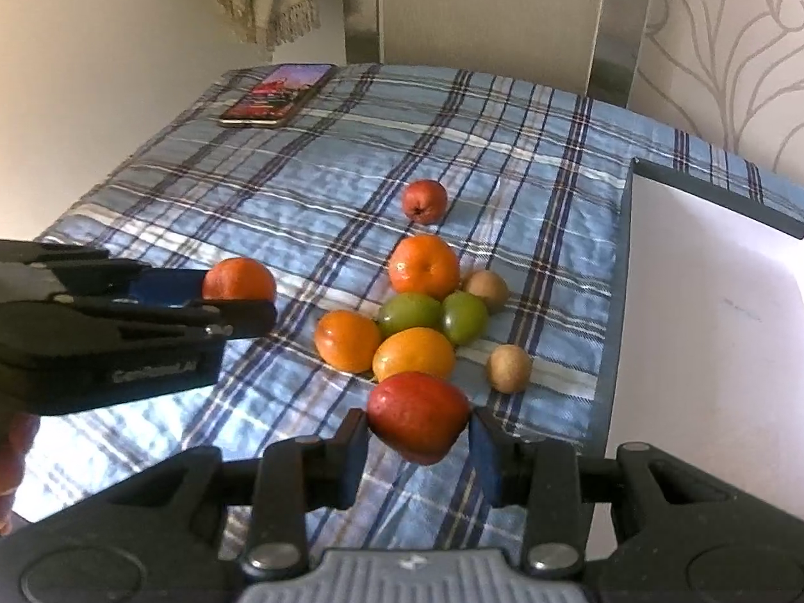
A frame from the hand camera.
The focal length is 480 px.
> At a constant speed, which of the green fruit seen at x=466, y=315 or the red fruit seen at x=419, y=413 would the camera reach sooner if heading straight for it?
the red fruit
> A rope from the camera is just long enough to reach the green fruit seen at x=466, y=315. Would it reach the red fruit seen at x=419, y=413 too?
yes
